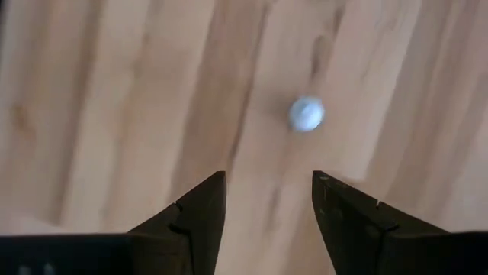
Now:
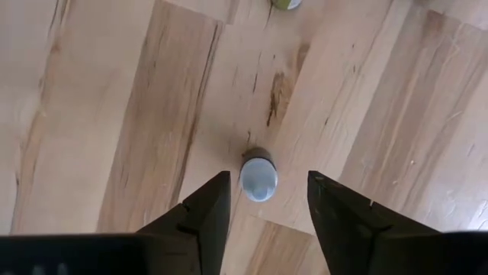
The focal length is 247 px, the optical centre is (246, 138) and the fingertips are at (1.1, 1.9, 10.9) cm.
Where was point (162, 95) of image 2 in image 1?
[224, 64]
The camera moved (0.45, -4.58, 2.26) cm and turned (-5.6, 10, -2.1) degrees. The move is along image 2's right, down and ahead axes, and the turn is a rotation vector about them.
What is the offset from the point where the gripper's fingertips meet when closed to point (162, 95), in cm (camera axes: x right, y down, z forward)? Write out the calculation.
Match in image 1: (224, 64)
Lens distortion: small
With the camera's turn undone = (224, 64) rotated by (5.6, -10, 2.1) degrees = (181, 32)
Disparity in y = 32 − 95 = -63 px
Pixels from centre = 32 − 138 = -106 px
Depth = (focal length × move down − pixels from centre × move ahead) ÷ disparity = (247 × (-4.58) − (-106) × 2.26) ÷ (-63) = (-1131.26 − (-239.56)) ÷ (-63) = -891.7 ÷ (-63) = 14.2 cm
Right of the camera = (x − centre x) × depth ÷ focal length = (162 − 246) × 14.2 ÷ 247 = -4.8 cm
Down from the camera = (y − centre y) × depth ÷ focal length = (95 − 138) × 14.2 ÷ 247 = -2.5 cm
From the fingertips = (right, down, depth) − fingertips = (-4.8, -2.5, 14.2) − (1.1, 1.9, 10.9) = (-5.9, -4.4, 3.3) cm
Between the fingers? no
